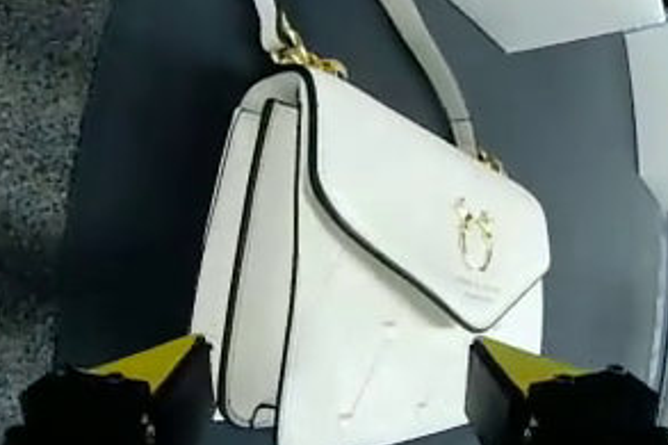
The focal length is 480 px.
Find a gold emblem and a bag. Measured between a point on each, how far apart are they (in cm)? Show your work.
Gold emblem: pixel (477, 227), depth ≈ 21.2 cm
Bag: pixel (370, 247), depth ≈ 16.1 cm
Offset across the image ≈ 5.2 cm
Depth offset = 21.2 - 16.1 = 5.1 cm
Distance = √(offset across the image² + depth offset²) = √(5.2² + 5.1²) = 7.3 cm
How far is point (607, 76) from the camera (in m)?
0.69
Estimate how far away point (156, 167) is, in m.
0.18
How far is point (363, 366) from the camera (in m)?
0.15
